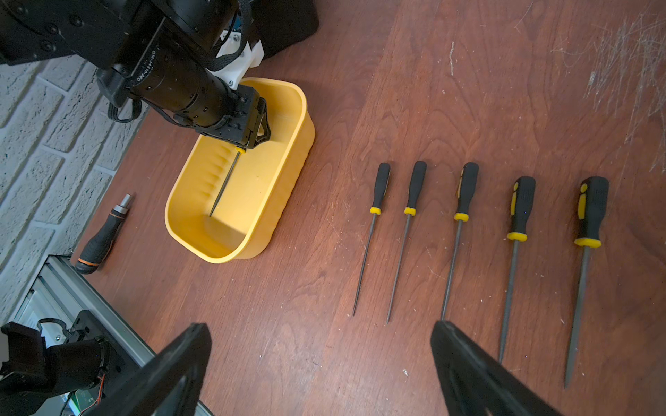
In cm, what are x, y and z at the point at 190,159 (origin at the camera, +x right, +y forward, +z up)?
(-20.2, 35.7, 6.5)

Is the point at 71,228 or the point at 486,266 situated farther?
the point at 71,228

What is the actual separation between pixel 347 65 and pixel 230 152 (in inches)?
9.24

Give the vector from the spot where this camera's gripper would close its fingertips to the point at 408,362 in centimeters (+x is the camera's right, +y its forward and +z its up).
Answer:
(8.8, 14.4, -10.0)

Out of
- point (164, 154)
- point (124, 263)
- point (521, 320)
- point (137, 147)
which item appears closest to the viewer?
point (521, 320)

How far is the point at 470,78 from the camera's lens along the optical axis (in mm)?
299

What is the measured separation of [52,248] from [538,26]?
3.122 feet

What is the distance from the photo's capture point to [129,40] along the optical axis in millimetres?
185

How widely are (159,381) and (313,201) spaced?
26.9cm

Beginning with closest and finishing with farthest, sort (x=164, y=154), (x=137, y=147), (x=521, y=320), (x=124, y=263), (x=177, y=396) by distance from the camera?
(x=177, y=396) → (x=521, y=320) → (x=124, y=263) → (x=164, y=154) → (x=137, y=147)

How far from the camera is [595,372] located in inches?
7.65

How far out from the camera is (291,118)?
372 mm

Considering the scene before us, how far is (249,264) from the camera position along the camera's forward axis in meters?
0.34

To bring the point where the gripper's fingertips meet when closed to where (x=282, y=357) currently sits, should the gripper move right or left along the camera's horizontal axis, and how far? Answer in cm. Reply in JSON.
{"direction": "left", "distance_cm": 5.0}

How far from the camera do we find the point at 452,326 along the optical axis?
0.298ft

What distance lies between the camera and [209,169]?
1.261ft

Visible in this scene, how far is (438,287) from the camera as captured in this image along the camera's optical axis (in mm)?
249

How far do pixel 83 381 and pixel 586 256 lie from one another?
63.3 cm

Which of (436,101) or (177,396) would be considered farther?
(436,101)

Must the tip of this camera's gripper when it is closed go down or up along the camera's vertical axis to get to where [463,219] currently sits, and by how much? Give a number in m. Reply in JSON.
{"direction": "up", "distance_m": 0.036}

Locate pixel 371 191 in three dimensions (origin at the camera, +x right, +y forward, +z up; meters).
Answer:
(0.063, 0.304, 0.016)

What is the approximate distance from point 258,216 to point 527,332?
0.952ft

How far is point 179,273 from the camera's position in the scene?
0.38 m

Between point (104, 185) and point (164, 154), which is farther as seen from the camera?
point (104, 185)

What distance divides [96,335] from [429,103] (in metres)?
0.61

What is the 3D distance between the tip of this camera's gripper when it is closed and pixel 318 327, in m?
0.20

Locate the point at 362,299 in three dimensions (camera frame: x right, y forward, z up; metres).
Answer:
(0.046, 0.272, -0.103)
